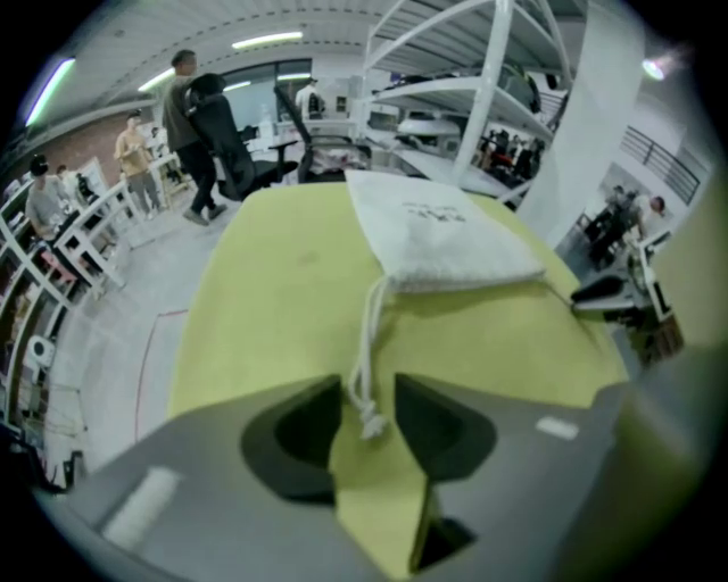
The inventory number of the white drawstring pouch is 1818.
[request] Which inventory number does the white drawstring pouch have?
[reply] 1818
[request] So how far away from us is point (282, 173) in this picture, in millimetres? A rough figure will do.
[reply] 997 millimetres
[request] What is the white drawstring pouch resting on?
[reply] The white pouch is resting on a yellow-green surface.
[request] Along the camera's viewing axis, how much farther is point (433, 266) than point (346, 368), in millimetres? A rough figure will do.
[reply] 44 millimetres
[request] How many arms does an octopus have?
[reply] Eight arms
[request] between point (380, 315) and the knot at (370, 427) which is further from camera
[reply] point (380, 315)
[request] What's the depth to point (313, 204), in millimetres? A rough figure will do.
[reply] 241 millimetres
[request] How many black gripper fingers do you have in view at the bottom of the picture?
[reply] You have two black gripper fingers in view.
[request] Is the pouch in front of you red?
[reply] No, the pouch is white.
